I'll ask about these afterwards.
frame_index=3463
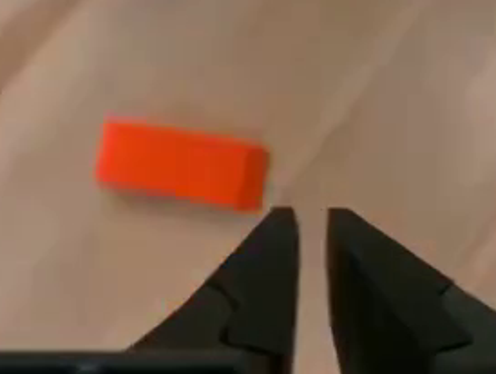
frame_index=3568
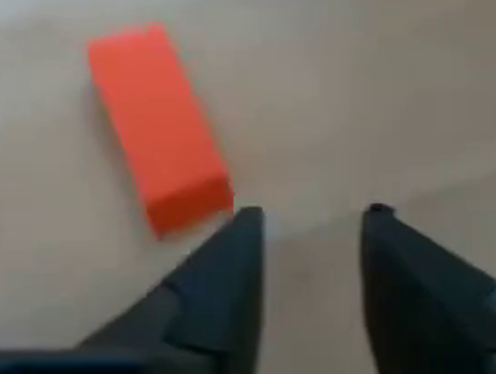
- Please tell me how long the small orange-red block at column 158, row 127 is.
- 5.1 centimetres.
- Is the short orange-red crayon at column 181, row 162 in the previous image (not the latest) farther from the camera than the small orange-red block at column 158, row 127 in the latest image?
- Yes.
